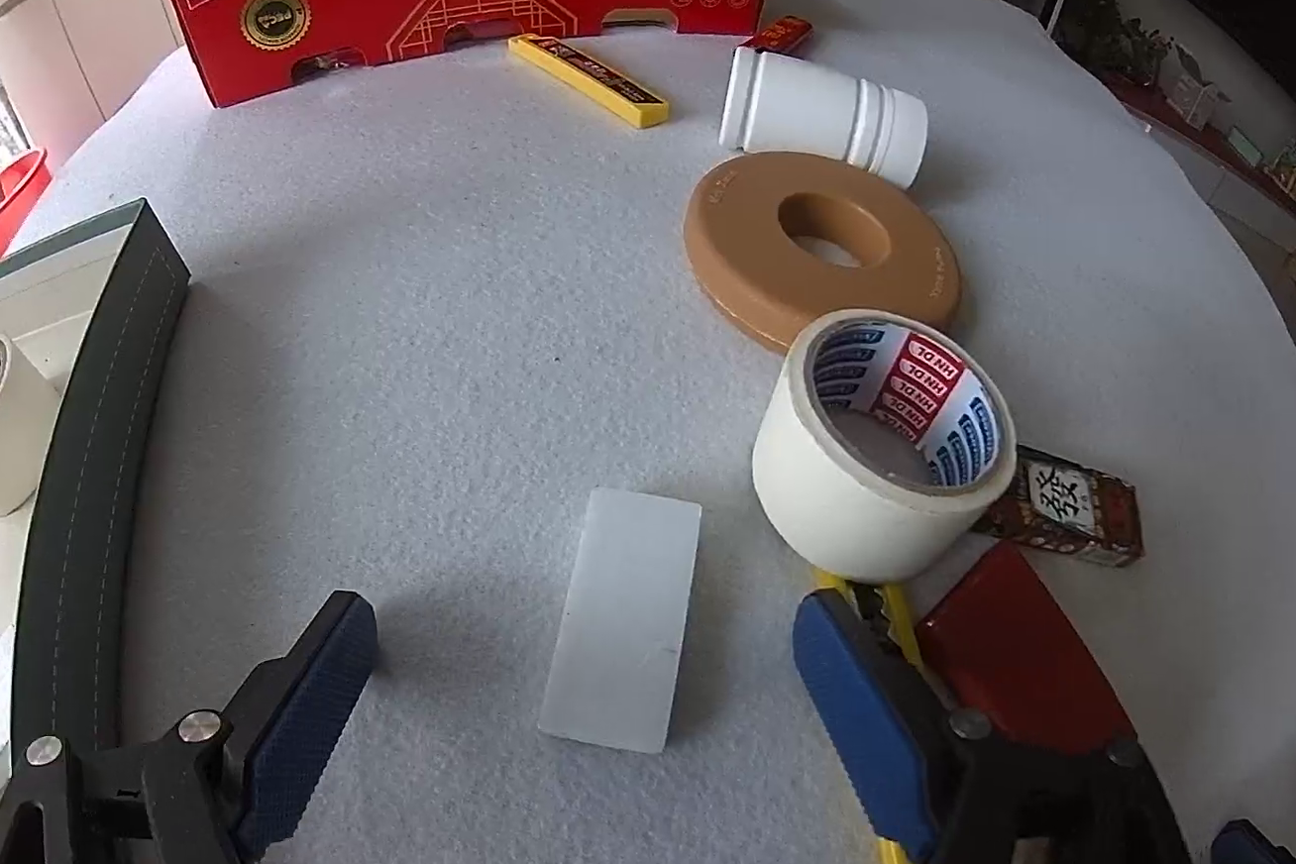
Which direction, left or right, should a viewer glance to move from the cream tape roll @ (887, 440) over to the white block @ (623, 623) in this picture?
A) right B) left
B
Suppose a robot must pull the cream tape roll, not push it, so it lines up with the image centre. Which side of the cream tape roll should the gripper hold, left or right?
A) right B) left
B
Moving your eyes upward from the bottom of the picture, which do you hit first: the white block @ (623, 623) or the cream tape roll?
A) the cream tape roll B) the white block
B
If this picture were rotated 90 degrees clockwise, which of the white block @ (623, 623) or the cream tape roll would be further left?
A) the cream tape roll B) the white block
B
